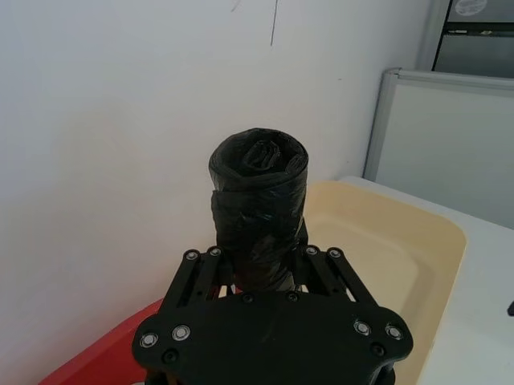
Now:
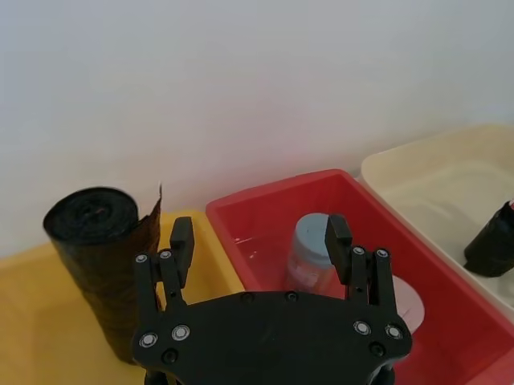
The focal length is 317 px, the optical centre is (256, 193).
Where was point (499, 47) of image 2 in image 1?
[296, 121]
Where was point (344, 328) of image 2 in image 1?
on the gripper
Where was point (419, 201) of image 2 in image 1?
hidden
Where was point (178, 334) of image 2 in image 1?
on the gripper
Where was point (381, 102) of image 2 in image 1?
[199, 201]
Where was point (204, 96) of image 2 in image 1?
out of view
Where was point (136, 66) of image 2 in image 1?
out of view
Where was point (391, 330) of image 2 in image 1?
on the gripper
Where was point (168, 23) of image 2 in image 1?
out of view
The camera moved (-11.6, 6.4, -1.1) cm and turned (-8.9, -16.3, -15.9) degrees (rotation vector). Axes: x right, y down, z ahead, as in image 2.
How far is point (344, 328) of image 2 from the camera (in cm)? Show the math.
Same point in image 1: it moves with the camera, so can't triangulate
Depth by eye ≈ 11.0 cm
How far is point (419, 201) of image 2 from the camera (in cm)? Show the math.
Same point in image 1: hidden, so can't triangulate
Depth by eye ≈ 49.1 cm
